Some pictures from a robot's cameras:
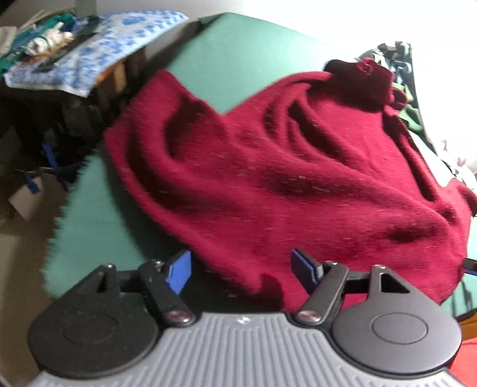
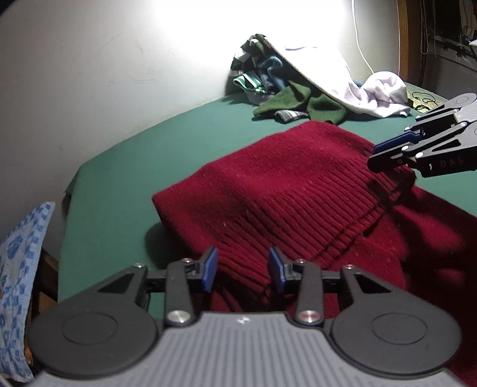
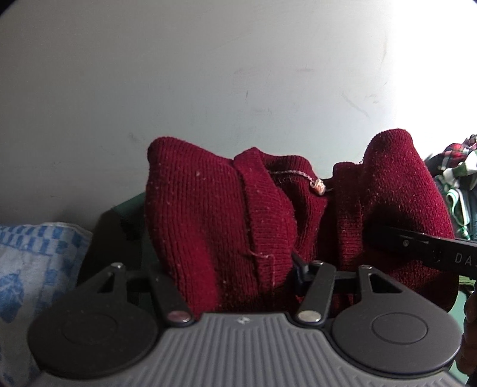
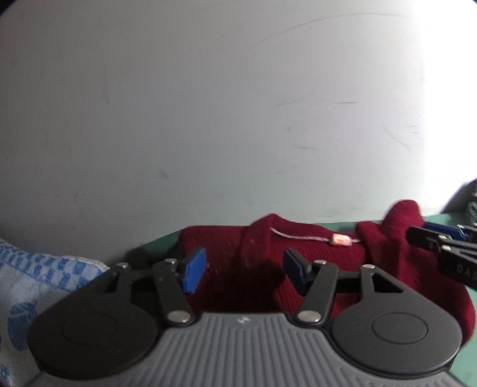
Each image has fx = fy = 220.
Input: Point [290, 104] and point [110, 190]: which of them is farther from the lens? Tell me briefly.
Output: My answer is point [110, 190].
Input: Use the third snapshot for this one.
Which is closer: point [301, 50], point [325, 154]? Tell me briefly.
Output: Closer: point [301, 50]
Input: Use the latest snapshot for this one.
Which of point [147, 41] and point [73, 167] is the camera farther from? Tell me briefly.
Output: Point [73, 167] is deeper.
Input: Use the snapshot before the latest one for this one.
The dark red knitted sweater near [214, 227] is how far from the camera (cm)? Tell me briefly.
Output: The dark red knitted sweater near [214, 227] sits about 10.2 centimetres away.
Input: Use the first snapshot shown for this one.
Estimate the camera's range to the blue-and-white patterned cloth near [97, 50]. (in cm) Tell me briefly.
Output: I'd say 30.3 centimetres.
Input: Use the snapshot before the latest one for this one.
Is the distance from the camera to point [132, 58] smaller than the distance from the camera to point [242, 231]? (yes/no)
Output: No.
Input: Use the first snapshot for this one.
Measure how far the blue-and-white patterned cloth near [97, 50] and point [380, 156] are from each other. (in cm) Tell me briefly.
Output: The distance is about 56.5 centimetres.
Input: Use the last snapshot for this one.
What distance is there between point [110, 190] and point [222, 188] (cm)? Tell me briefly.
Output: Best guess: 14.6 centimetres.
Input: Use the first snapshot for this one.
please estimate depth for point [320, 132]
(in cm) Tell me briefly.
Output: The depth is 26.3 centimetres.
